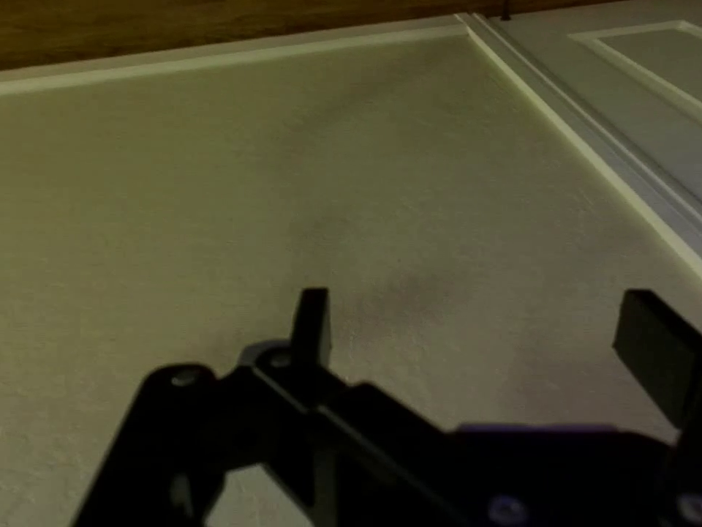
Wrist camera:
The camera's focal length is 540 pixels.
the spot at <686, 118> camera depth (cm) = 73.1
farther target (the spot at <479, 406>, the spot at <336, 503>) = spot at <479, 406>
the spot at <479, 406>–the spot at <319, 135> distance (cm) = 52.2
the spot at <575, 132> camera range (cm) = 70.4
which nearer the spot at <23, 402> or the spot at <319, 135> = spot at <23, 402>
camera depth of the spot at <398, 69> (cm) = 100.2
